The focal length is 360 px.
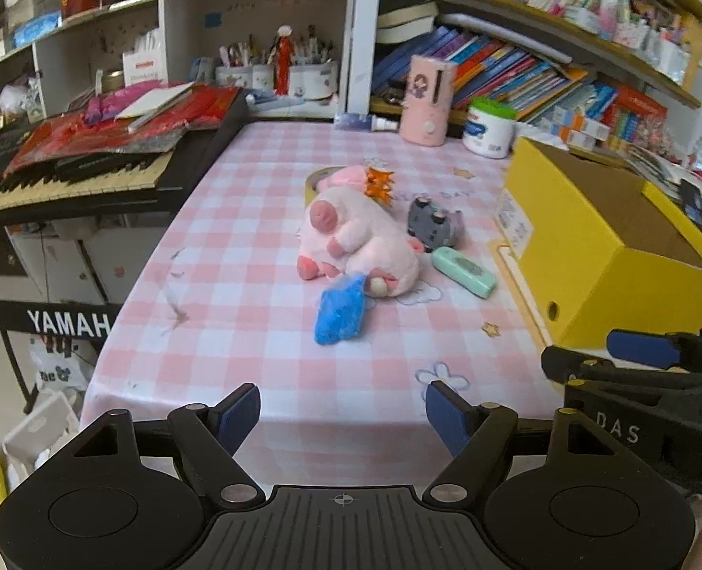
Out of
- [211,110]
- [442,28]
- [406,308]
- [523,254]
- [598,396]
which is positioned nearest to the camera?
[598,396]

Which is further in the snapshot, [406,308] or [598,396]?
[406,308]

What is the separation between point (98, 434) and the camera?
7.1 cm

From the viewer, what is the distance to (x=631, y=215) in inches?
16.50

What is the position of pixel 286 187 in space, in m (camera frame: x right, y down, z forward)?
(-0.084, -0.129, 0.455)

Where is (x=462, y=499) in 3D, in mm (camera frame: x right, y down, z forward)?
(21, 40, 57)

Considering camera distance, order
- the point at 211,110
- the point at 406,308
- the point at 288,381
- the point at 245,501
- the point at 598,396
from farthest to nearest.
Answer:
the point at 211,110 → the point at 406,308 → the point at 288,381 → the point at 598,396 → the point at 245,501

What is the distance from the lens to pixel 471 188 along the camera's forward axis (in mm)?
506

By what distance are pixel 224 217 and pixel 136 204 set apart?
169mm

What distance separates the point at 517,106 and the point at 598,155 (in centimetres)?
25.1

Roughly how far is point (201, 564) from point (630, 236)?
0.611m

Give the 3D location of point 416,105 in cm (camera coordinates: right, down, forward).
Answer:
(11.7, -32.1, 57.7)

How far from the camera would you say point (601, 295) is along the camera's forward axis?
0.793 feet

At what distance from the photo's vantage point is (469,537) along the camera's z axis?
0.046 m

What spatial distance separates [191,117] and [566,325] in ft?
1.939

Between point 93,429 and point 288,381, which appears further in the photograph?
point 288,381

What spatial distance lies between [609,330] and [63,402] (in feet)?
3.978

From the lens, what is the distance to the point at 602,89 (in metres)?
0.654

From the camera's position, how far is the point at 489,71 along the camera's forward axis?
658mm

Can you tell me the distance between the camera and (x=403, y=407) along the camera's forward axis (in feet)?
0.785

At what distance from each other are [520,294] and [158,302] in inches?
13.75

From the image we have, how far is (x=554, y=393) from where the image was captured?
0.833ft

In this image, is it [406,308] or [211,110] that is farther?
[211,110]
